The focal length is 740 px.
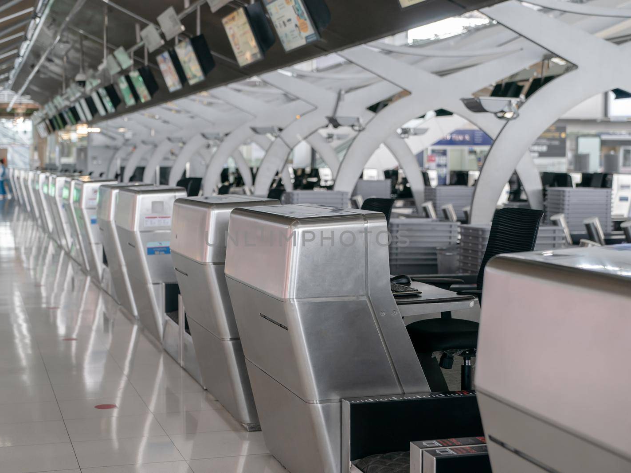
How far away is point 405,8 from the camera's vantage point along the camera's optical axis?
518 centimetres

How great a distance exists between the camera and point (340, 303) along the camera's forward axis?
3007 millimetres

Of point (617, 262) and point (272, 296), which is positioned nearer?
point (617, 262)

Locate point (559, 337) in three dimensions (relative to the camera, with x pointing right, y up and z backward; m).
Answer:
(0.55, -0.23, -1.67)

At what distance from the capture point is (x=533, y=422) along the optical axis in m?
1.74

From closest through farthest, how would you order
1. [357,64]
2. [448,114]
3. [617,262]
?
[617,262] → [357,64] → [448,114]

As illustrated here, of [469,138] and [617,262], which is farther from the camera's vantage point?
[469,138]

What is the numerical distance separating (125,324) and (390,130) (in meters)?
5.72

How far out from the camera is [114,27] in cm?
1262

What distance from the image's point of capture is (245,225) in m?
3.39

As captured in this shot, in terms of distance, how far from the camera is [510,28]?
7119mm

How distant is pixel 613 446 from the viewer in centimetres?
154

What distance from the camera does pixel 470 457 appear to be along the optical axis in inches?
96.7

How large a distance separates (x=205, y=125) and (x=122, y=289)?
48.1 feet

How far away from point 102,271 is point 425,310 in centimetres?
618

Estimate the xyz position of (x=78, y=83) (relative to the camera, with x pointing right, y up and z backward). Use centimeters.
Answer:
(-476, 307, -1486)

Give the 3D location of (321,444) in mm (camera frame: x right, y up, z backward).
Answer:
(24, -866, -3096)

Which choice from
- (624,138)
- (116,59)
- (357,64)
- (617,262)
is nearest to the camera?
(617,262)

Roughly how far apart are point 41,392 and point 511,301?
3754mm

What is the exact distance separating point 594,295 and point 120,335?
5.41 meters

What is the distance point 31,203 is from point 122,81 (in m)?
6.16

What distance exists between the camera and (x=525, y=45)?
10384 mm

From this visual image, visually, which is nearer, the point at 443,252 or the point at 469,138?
the point at 443,252
